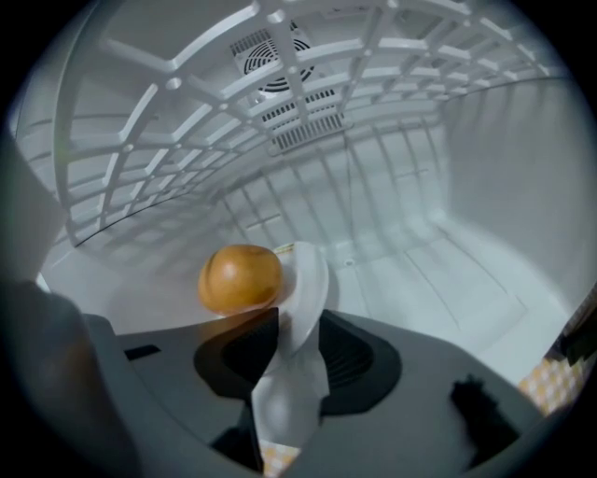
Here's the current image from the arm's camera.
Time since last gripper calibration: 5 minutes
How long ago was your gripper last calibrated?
5 minutes ago
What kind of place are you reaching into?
You are reaching into a white, ribbed compartment that looks like the inside of a fridge or similar appliance.
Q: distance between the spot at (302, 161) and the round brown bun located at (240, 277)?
0.143 m or so.
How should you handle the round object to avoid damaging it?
Close your jaws around it gently and evenly, so that you don't squash it or send it rolling.
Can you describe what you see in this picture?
A gripper with dark fingertips reaches into a white compartment holding a round orange-brown item and a pale white object, with an open lattice rack and a vented fan cover above.
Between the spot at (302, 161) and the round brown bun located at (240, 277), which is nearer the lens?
The round brown bun located at (240, 277) is the nearer one.
